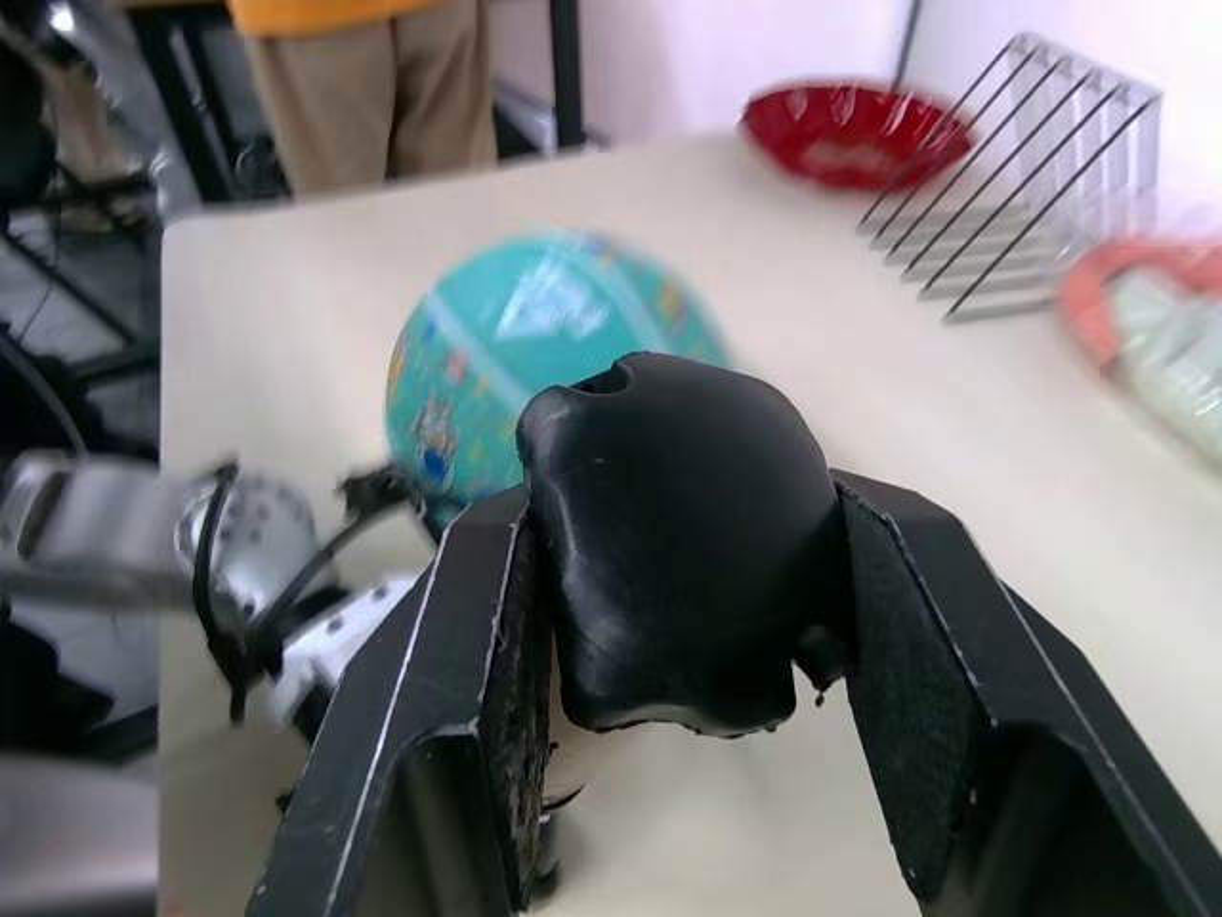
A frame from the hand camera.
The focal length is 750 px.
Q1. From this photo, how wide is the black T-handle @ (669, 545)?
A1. approximately 3.4 cm

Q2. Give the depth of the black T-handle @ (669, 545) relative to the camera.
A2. approximately 7.7 cm

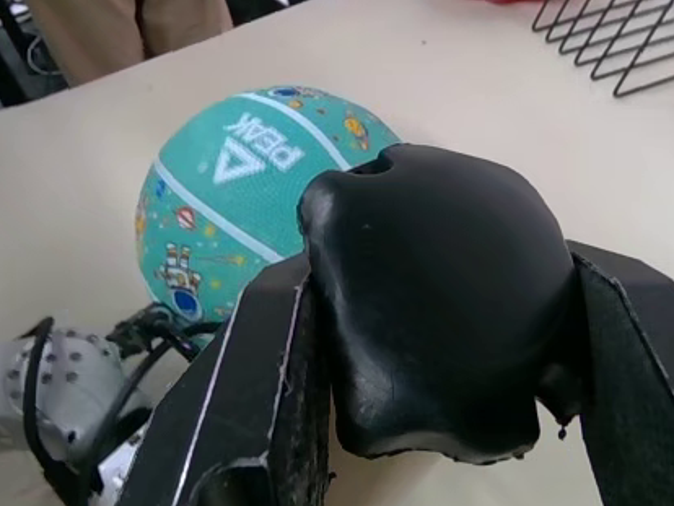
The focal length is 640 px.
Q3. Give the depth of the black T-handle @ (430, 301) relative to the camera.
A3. approximately 7.8 cm

